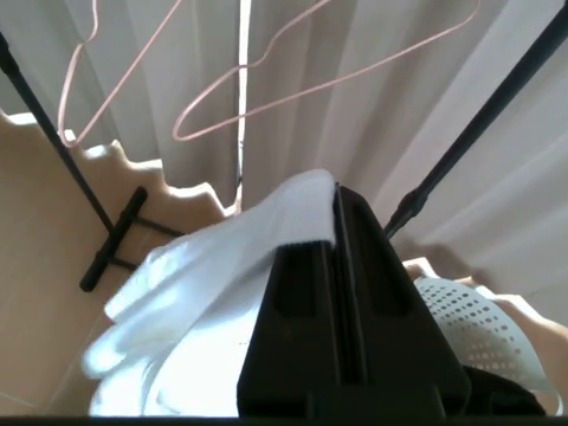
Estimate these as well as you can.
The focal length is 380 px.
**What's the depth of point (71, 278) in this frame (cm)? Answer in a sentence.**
Point (71, 278) appears at a camera distance of 130.5 cm.

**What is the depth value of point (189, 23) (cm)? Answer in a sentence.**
Looking through the camera, point (189, 23) is about 82.4 cm away.

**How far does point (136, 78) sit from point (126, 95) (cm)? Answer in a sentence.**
A straight line from point (126, 95) to point (136, 78) would be 11.3 cm long.

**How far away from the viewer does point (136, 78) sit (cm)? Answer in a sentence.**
The range from the camera to point (136, 78) is 103.6 cm.

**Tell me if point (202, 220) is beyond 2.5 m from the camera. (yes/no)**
no

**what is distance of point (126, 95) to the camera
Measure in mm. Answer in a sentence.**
The camera is separated from point (126, 95) by 1128 mm.

